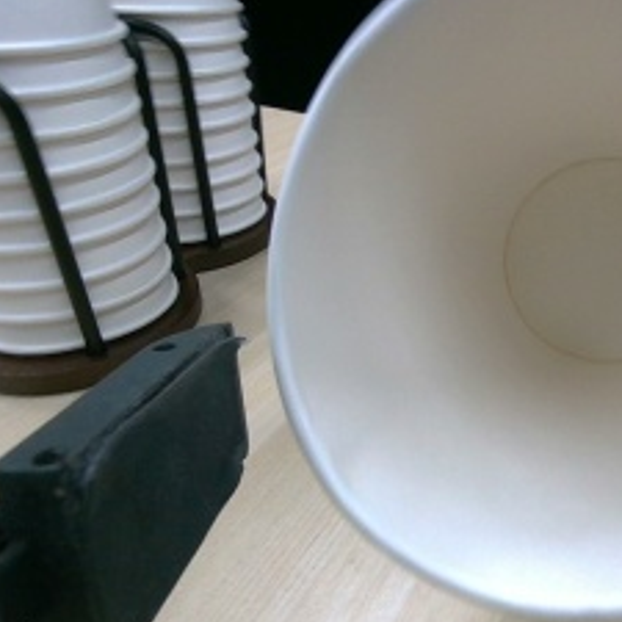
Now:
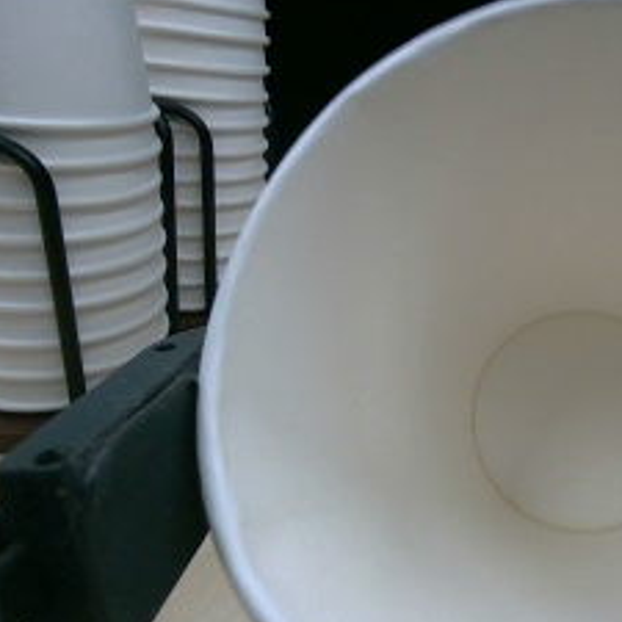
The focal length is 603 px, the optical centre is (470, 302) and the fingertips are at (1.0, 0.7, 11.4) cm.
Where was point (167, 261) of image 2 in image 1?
[159, 191]
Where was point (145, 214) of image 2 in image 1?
[128, 141]
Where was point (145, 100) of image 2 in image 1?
[108, 16]
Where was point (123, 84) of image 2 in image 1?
out of view
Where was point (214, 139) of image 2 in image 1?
[190, 57]
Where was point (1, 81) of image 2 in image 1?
out of view
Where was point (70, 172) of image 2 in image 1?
[42, 101]
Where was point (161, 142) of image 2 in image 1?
[134, 63]
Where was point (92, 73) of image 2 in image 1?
out of view
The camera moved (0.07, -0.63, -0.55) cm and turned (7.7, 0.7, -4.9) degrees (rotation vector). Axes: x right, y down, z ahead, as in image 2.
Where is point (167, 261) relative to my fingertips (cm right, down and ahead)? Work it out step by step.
In image 1: (159, 191)
Lens distortion: small
Without the rotation = (159, 191) rotated by (-7.7, -0.7, 4.9) degrees = (163, 247)
Parallax in y = 247 - 261 = -14 px
Pixels from centre = 247 - 302 = -55 px
Depth = (focal length * move down - pixels from centre * move ahead) / parallax = (603 * (-0.63) - (-55) * (-0.55)) / (-14) = (-379.89 - 30.25) / (-14) = -410.14 / (-14) = 29.3 cm
Right of the camera = (x - centre x) * depth / focal length = (167 - 470) * 29.3 / 603 = -14.7 cm
Down from the camera = (y - centre y) * depth / focal length = (261 - 302) * 29.3 / 603 = -2.0 cm
Offset = (right, down, depth) - fingertips = (-14.7, -2.0, 29.3) - (1.0, 0.7, 11.4) = (-15.7, -2.7, 17.9) cm
Is that point where the fingertips would close? no
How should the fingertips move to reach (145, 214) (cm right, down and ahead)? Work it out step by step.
In image 1: (128, 141)
Lens distortion: small
Without the rotation = (128, 141) rotated by (-7.7, -0.7, 4.9) degrees = (140, 196)
Parallax in y = 196 - 214 = -18 px
Pixels from centre = 196 - 302 = -106 px
Depth = (focal length * move down - pixels from centre * move ahead) / parallax = (603 * (-0.63) - (-106) * (-0.55)) / (-18) = (-379.89 - 58.3) / (-18) = -438.19 / (-18) = 24.3 cm
Right of the camera = (x - centre x) * depth / focal length = (145 - 470) * 24.3 / 603 = -13.1 cm
Down from the camera = (y - centre y) * depth / focal length = (214 - 302) * 24.3 / 603 = -3.5 cm
Offset = (right, down, depth) - fingertips = (-13.1, -3.5, 24.3) - (1.0, 0.7, 11.4) = (-14.1, -4.2, 12.9) cm
Is that point where the fingertips would close? no
